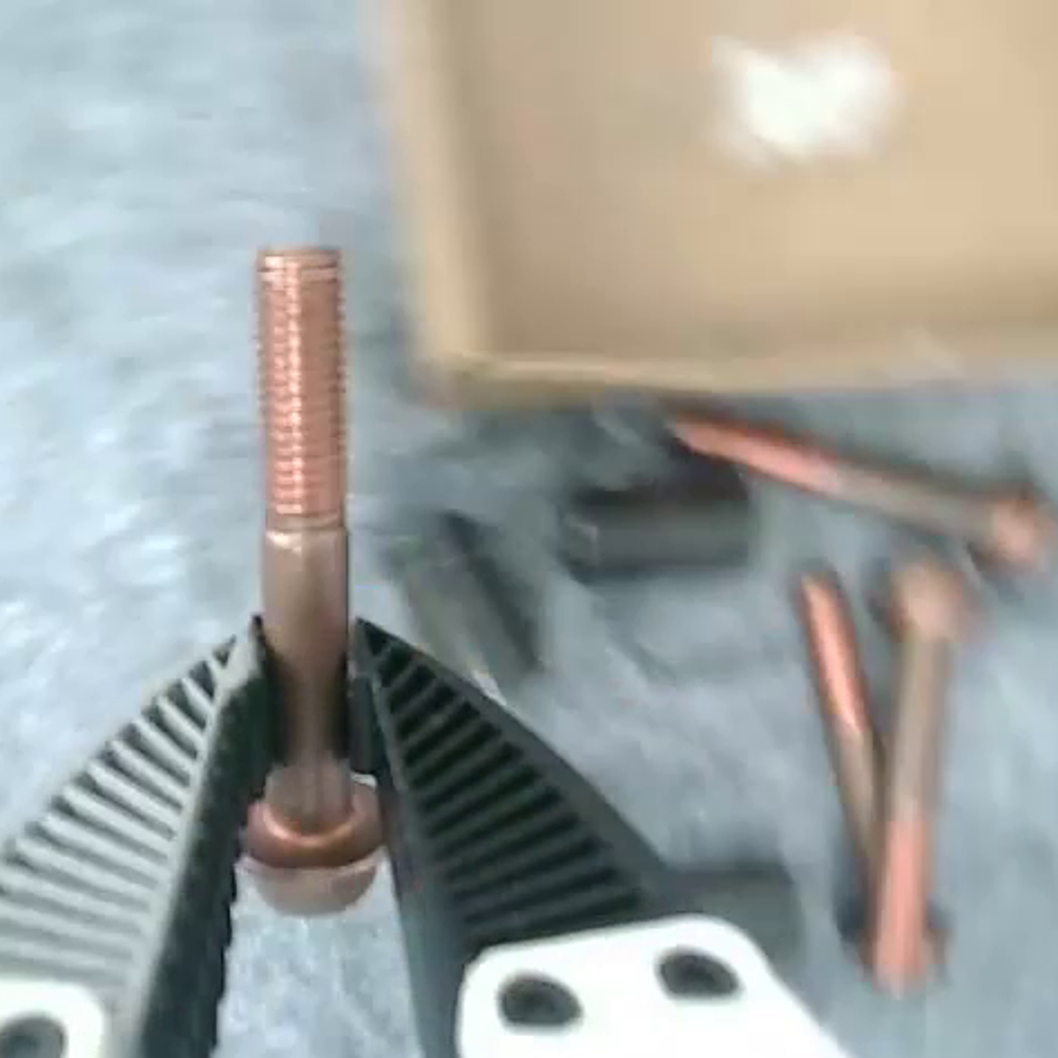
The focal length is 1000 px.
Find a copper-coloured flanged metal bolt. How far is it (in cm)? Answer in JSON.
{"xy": [934, 608], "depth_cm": 18.3}
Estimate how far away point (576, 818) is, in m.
0.094
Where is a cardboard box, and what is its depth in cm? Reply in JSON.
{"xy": [699, 195], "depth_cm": 18.1}
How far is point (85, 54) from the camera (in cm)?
18.9
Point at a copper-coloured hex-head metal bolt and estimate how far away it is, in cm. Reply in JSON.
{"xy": [313, 831], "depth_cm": 12.8}
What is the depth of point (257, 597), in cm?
19.1
